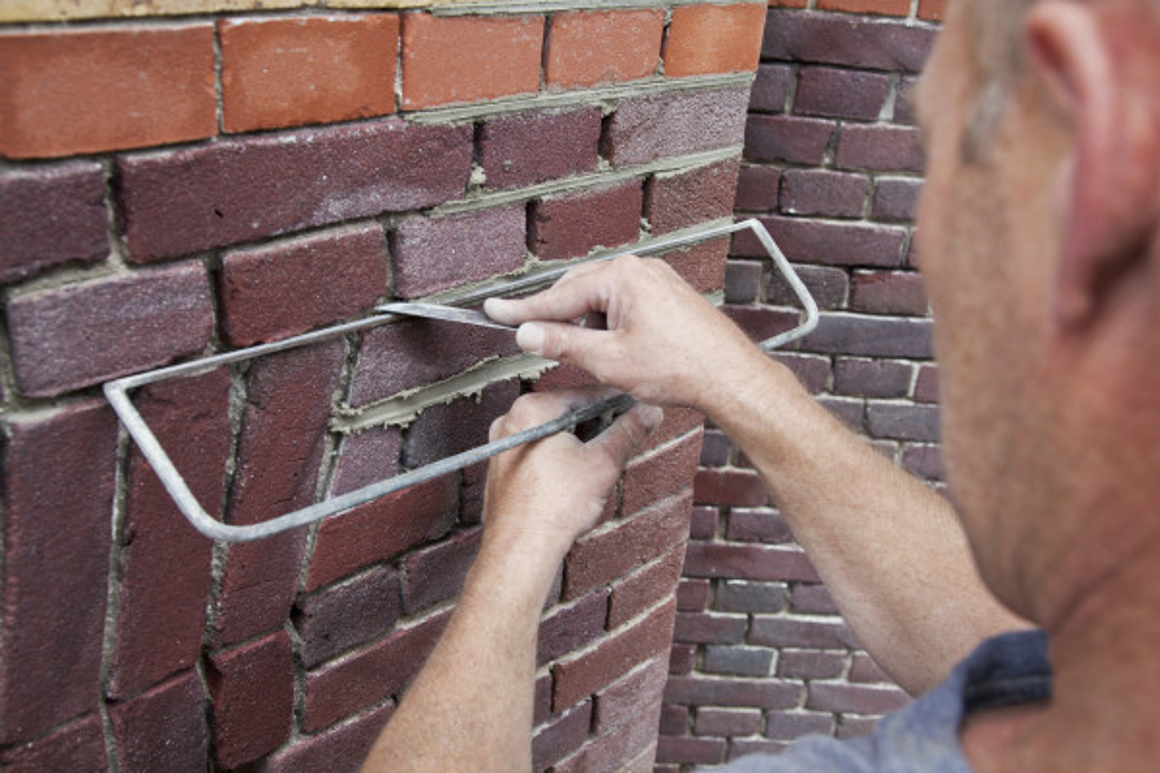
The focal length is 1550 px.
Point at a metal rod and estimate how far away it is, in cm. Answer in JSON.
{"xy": [424, 470], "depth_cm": 80.8}
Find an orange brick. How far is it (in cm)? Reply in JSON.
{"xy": [308, 70], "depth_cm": 78.4}
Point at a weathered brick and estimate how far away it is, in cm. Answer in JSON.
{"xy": [287, 184], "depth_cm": 79.8}
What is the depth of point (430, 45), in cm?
83.2
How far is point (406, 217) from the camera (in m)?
0.87
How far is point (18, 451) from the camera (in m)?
0.74
